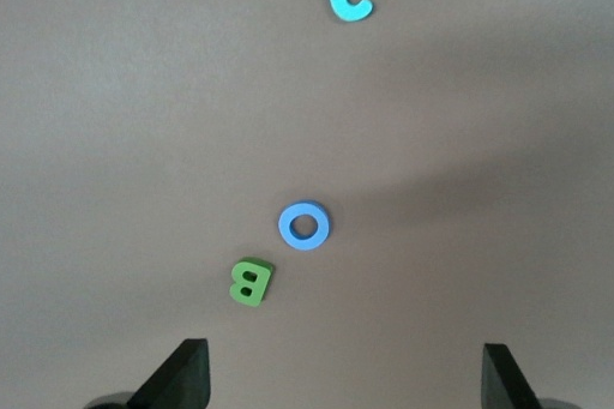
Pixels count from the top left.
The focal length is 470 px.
### From the tips of the fingers, how far forward along the approach axis is the small green letter seen at (253, 274)?
Approx. 15.6 cm.

### Operator check: the small green letter seen at (253, 274) left or right of TCP?
Left.

